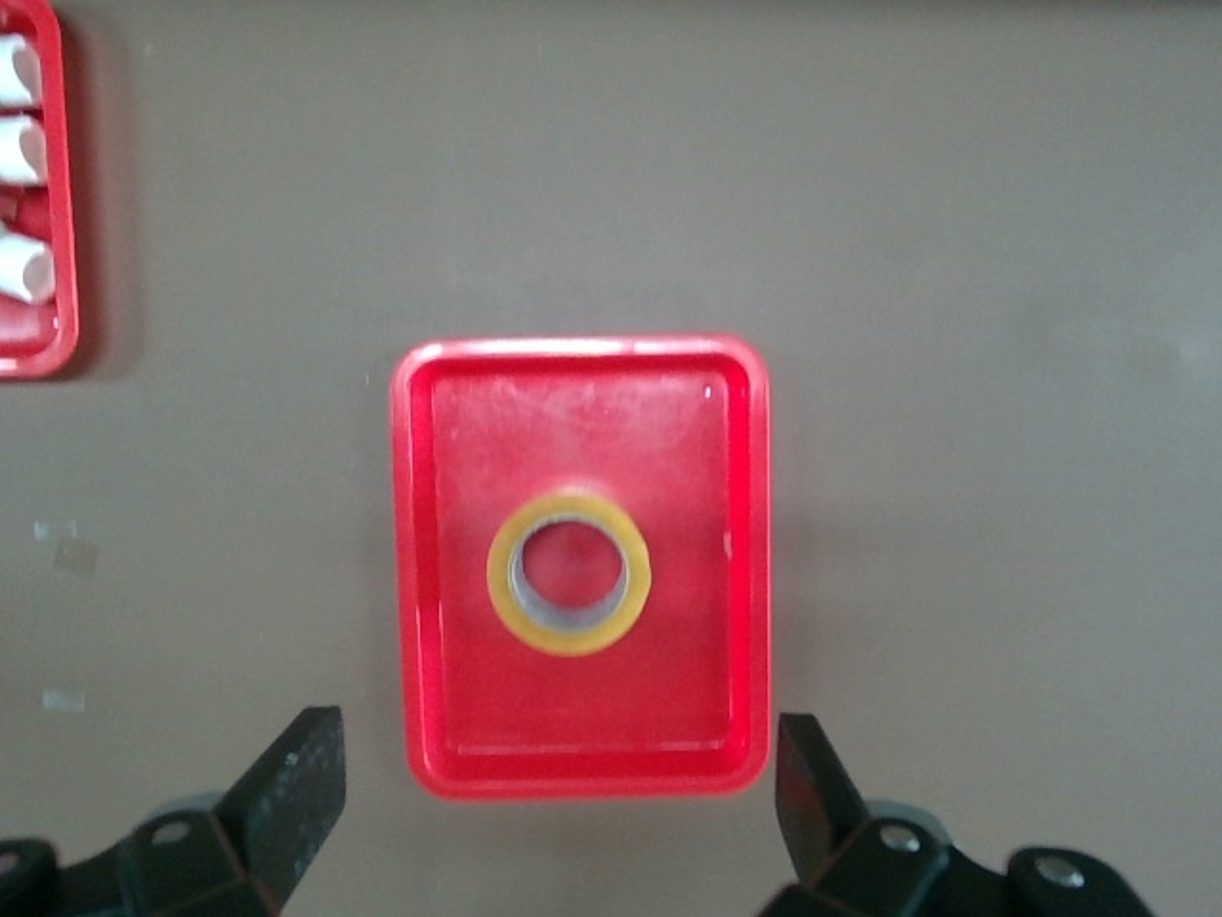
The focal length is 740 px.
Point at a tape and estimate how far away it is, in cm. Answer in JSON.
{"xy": [545, 625], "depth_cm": 51.6}
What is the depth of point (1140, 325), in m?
0.55
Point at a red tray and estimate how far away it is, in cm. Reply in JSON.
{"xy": [646, 428], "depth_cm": 54.9}
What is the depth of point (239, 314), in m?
0.54
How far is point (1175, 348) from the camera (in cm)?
54.6
